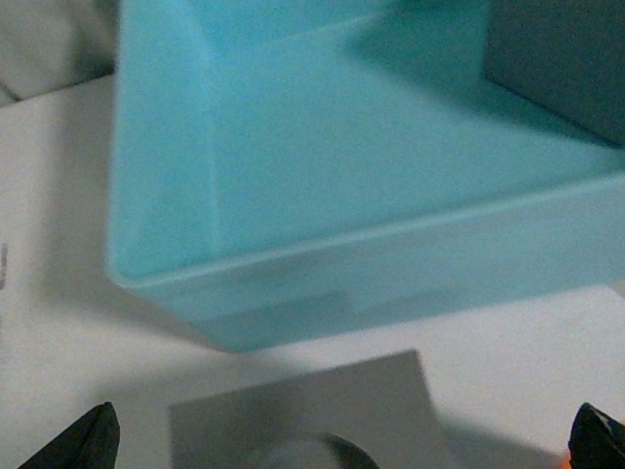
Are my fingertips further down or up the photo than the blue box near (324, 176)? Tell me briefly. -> In the photo, the fingertips appear further down.
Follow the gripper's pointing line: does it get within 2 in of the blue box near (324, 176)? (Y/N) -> Y
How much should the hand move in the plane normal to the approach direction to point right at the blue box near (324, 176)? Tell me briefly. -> You'd move 0.6 in right and 1.3 in down.
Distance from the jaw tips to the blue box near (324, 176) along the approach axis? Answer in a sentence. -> Measured along the approach axis, the fingertips are short of the blue box near (324, 176) by 9.2 in.
